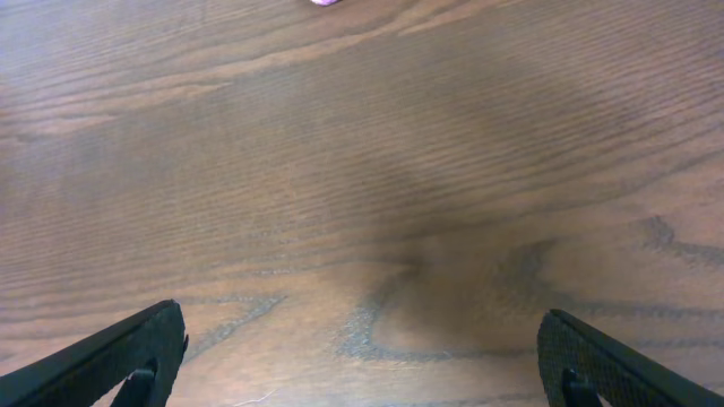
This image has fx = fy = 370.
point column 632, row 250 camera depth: 191 millimetres
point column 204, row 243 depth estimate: 244 millimetres
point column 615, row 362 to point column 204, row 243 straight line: 232 millimetres
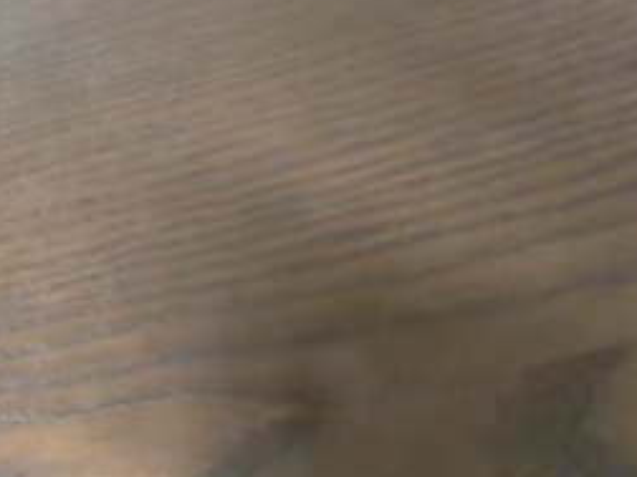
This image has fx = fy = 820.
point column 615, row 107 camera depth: 241 millimetres
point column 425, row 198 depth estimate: 233 millimetres
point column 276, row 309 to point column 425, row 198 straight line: 51 millimetres
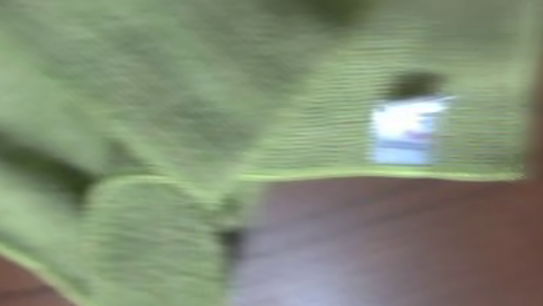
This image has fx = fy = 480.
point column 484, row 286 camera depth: 219 millimetres
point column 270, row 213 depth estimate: 217 millimetres
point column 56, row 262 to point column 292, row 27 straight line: 155 millimetres
